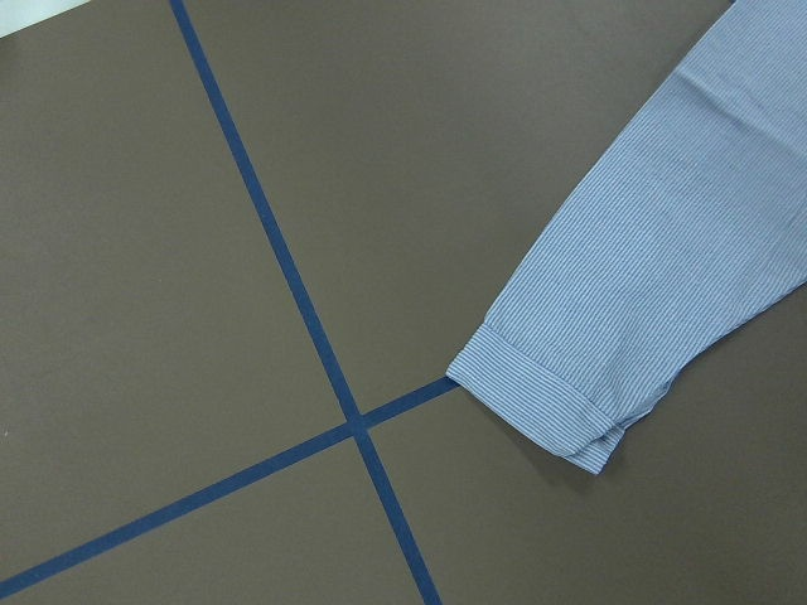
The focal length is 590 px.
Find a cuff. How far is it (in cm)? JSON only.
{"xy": [545, 409], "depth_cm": 37.9}
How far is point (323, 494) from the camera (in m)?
0.38
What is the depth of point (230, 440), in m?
0.39
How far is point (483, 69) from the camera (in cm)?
44.8
